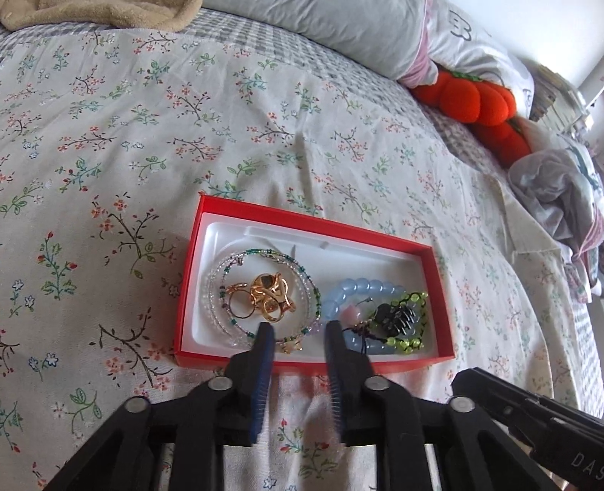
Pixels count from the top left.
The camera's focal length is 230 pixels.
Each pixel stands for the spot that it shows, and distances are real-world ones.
A straight line from the point at x=416, y=365 to the point at x=140, y=174 would be 26.5cm long.
When the point at x=400, y=235 and the point at x=364, y=113 are compared by camera distance, the farther is the point at x=364, y=113.
The point at x=140, y=174 lies at roughly 20.2cm from the camera.
By my estimate, the point at x=416, y=365 is 17.1cm from the camera.
The distance of the point at x=400, y=235 from the point at x=207, y=286 is about 22.0cm.
The depth of the point at x=254, y=249 is 17.2cm.
Between the point at x=437, y=161 and the point at x=207, y=286, the object deeper in the scene is the point at x=437, y=161.
